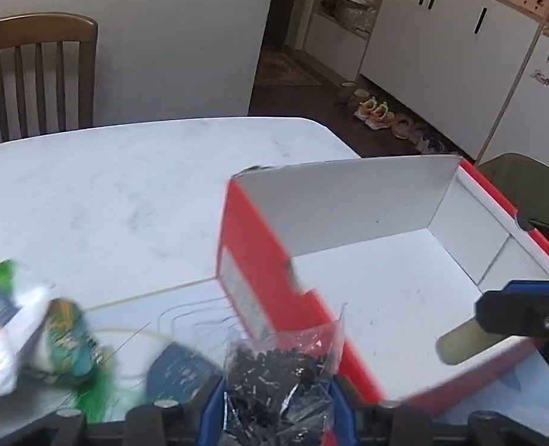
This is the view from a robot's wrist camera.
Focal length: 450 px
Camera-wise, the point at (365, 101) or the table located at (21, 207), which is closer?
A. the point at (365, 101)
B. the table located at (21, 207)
B
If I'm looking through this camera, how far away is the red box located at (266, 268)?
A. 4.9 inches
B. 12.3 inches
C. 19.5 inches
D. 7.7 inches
B
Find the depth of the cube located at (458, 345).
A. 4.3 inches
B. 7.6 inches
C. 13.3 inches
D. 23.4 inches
B
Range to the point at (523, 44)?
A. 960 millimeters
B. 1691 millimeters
B
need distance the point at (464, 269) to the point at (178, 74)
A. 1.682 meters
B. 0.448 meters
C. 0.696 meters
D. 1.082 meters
D
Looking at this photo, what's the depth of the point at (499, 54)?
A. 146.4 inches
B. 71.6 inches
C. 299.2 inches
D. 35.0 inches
B
